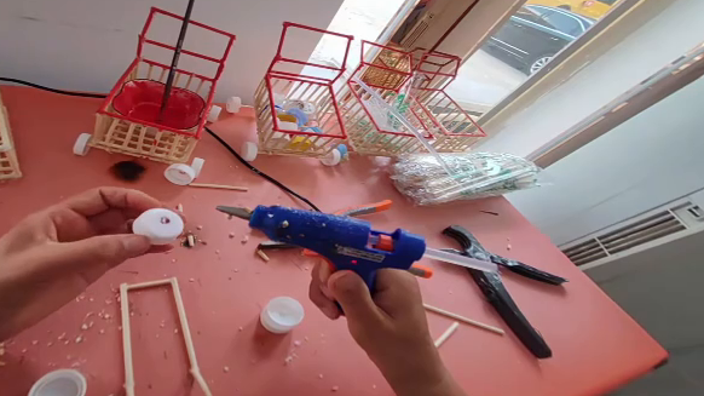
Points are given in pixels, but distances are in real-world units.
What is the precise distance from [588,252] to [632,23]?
0.744m

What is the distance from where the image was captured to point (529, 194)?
2.403 ft

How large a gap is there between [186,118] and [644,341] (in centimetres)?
64.1

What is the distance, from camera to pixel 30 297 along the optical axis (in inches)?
7.55

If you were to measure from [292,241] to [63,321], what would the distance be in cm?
19.8

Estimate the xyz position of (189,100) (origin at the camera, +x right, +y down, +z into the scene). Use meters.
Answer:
(-0.186, -0.149, 0.409)

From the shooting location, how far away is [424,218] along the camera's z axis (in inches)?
21.50

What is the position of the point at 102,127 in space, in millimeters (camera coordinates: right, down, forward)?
(-247, -92, 339)

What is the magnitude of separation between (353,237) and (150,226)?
0.413 feet

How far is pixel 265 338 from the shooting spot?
12.93 inches

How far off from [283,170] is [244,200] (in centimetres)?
9.0

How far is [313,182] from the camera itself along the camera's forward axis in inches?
19.67

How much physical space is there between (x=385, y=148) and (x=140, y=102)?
337mm

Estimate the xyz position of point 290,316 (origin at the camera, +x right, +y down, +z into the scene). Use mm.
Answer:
(-54, 133, 338)

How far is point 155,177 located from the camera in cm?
38.7

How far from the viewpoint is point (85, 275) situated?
0.757 feet

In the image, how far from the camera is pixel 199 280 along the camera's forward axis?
334 mm

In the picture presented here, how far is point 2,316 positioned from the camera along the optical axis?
0.611ft
